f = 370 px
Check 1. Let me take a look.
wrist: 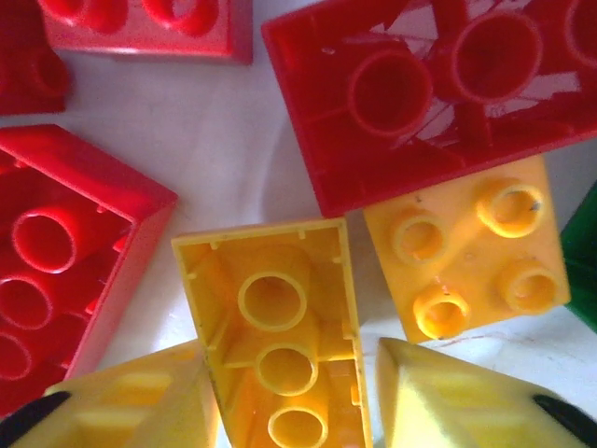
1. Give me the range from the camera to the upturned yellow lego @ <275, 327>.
Approximately 7.0 centimetres.
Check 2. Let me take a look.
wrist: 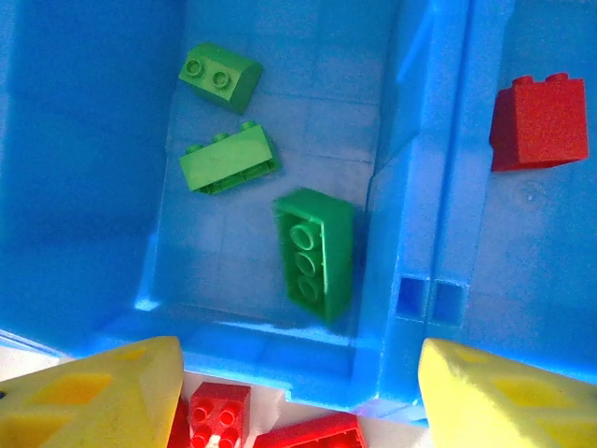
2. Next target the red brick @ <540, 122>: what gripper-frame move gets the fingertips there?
The move is 11.6 centimetres right, 3.7 centimetres up and 11.2 centimetres forward.
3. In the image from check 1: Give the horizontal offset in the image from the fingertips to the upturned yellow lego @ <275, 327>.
Something like 0.5 centimetres left.
